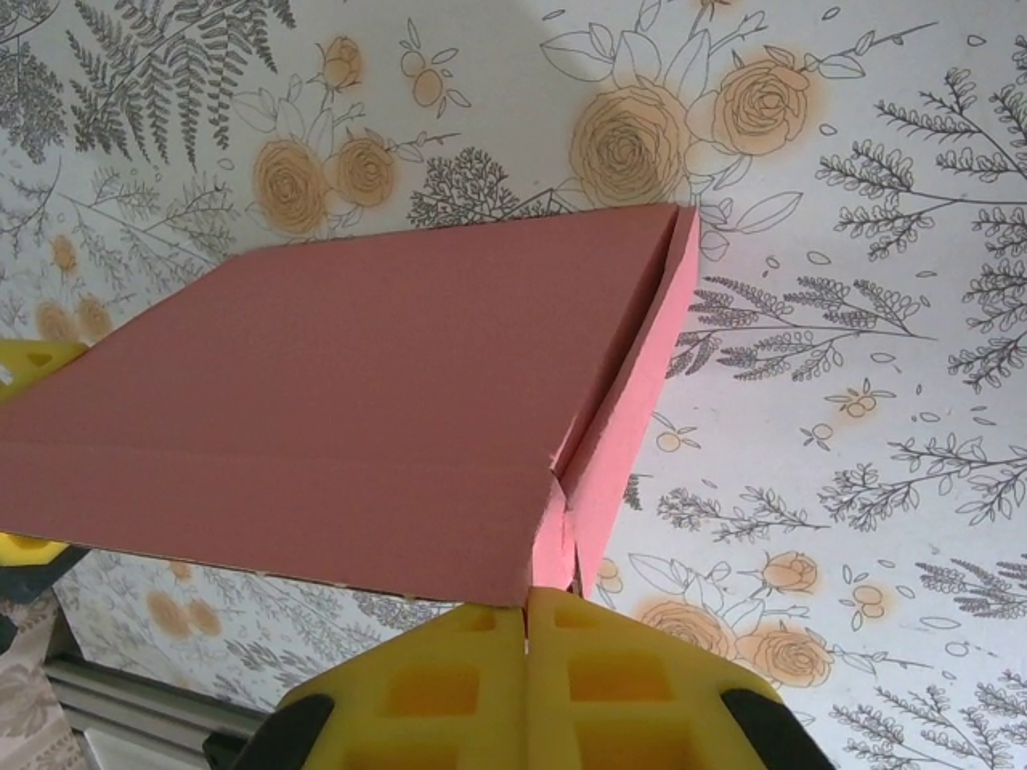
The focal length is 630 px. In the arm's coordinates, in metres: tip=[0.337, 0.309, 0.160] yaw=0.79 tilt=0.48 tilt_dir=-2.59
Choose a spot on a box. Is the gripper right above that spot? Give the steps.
Box: at (353, 417)
Going straight down, the gripper lands at: (582, 542)
Offset right in the image ≈ -0.054 m
Offset up in the image ≈ 0.014 m
Image right, in the arm's axes = (cos(yaw), sin(yaw)) = (cos(0.79), sin(0.79)) = (0.704, 0.710)
Image up, in the arm's axes = (-sin(yaw), cos(yaw)) = (-0.710, 0.704)
Move = offset right * image right + offset up * image up = -0.054 * (0.704, 0.710) + 0.014 * (-0.710, 0.704) = (-0.048, -0.028) m
Target = tip + move = (0.337, 0.309) + (-0.048, -0.028) = (0.289, 0.281) m
Distance to move = sqrt((-0.048)^2 + (-0.028)^2) = 0.056 m
Lined up (within 0.02 m)? 0.056 >= 0.02, so no
